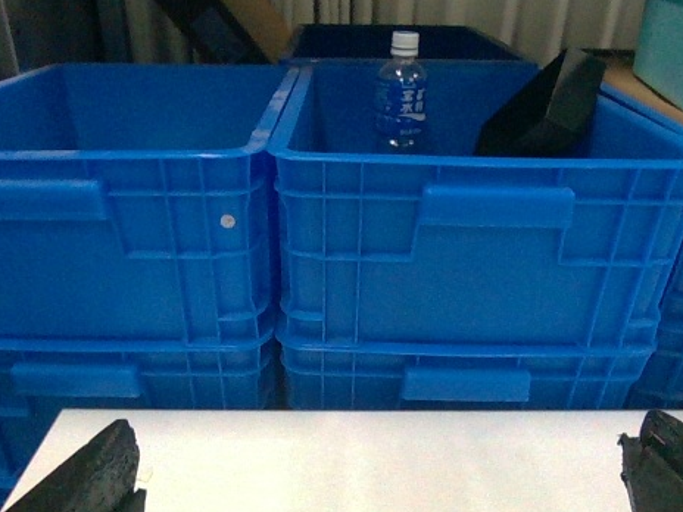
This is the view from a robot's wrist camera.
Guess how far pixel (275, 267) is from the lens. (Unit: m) 0.488
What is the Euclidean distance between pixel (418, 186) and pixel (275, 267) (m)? 0.141
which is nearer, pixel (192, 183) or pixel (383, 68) pixel (192, 183)
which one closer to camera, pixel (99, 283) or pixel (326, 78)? pixel (99, 283)
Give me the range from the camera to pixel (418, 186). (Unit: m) 0.414
